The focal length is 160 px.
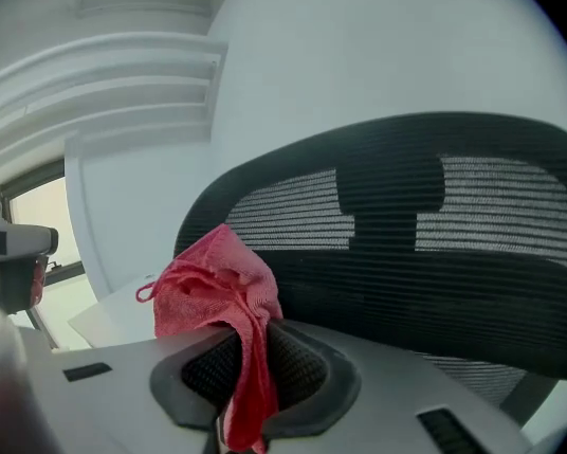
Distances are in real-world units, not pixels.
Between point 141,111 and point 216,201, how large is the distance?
139.2 cm

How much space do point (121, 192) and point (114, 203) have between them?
8.6 cm

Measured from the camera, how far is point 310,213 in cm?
11.0

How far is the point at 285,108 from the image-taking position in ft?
1.634

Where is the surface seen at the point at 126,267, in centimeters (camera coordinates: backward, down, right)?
(-72.0, 24.3, -100.1)

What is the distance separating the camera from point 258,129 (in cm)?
63.0

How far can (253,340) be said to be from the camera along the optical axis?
0.088 meters

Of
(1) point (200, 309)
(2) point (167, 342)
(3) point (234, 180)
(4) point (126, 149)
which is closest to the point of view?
(2) point (167, 342)

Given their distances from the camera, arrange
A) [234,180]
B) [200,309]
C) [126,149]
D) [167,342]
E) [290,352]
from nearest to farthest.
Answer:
[167,342] < [290,352] < [200,309] < [234,180] < [126,149]

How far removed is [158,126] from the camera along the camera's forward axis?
0.842 m

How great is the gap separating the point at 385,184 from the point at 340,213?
33 mm

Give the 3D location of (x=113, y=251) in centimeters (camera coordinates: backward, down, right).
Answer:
(-67.4, 13.3, -106.2)

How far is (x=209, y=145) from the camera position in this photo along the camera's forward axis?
1.073m

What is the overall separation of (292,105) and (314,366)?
2.052 feet

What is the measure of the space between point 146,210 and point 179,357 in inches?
45.65

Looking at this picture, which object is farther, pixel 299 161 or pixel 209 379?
pixel 299 161

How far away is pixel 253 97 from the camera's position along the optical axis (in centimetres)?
60.0

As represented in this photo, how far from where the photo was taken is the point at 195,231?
0.121 m

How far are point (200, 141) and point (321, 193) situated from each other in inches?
51.27

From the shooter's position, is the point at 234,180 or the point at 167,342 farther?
the point at 234,180

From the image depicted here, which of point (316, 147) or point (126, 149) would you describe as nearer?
point (316, 147)

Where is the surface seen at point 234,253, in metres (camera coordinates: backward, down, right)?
(-0.109, 0.019, -0.035)

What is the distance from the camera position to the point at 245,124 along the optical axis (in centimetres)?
68.5
